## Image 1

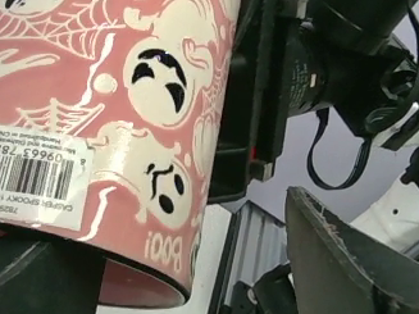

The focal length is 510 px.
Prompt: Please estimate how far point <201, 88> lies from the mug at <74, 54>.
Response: Looks like 0.037 metres.

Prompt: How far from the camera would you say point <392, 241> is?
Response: 0.558 metres, roughly.

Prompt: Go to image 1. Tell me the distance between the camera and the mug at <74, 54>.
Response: Close to 0.118 metres.

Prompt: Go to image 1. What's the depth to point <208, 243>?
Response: 0.832 metres, roughly.

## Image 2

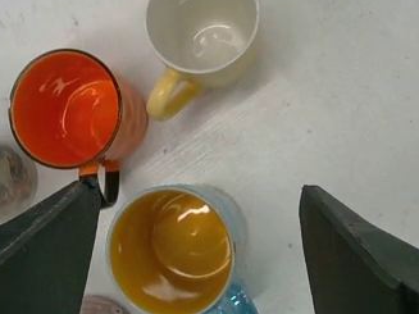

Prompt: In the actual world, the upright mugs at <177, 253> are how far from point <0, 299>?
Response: approx 0.346 metres

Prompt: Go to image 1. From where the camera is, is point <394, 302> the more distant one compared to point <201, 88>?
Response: no

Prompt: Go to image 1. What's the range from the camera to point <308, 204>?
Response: 0.122 metres or so.

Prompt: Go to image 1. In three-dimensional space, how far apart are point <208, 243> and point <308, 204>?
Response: Around 0.722 metres.

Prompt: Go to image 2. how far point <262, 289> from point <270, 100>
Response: Roughly 0.159 metres.

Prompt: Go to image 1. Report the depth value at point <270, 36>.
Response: Roughly 0.227 metres.

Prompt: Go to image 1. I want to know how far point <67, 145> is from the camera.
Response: Roughly 0.109 metres from the viewpoint.

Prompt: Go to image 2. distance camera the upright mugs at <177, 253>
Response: About 0.429 metres.

